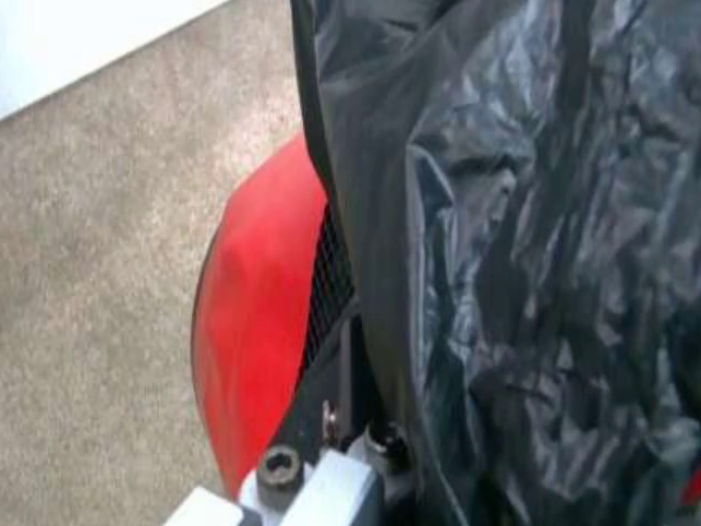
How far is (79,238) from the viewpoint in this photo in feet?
1.718

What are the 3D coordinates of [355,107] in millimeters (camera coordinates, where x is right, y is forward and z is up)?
(1, 93, 20)

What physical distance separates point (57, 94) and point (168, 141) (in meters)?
0.120

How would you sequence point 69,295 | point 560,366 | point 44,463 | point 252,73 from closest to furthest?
point 560,366 → point 44,463 → point 69,295 → point 252,73

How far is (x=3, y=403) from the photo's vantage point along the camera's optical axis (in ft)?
1.388

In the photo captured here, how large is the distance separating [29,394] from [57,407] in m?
0.022

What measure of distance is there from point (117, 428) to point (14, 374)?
86mm

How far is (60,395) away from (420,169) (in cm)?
45.7

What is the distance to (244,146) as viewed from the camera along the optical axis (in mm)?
720

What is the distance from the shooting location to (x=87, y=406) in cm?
45.7

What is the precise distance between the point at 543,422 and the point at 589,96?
0.117 feet

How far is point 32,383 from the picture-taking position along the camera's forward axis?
441 millimetres

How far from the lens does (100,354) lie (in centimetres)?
48.4

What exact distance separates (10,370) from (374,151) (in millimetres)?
455

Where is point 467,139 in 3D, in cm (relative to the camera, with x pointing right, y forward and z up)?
(1.7, 8.0, 1.4)

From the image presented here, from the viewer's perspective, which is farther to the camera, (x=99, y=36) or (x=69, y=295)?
(x=99, y=36)

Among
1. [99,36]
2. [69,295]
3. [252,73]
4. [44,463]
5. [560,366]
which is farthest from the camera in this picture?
[252,73]

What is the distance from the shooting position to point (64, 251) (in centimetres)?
50.9

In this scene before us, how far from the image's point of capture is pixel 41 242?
500 millimetres

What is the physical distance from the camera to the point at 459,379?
76 millimetres

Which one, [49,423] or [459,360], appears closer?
[459,360]

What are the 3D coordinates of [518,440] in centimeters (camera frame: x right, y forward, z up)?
(2.3, 7.3, -1.9)

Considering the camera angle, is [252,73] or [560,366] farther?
[252,73]
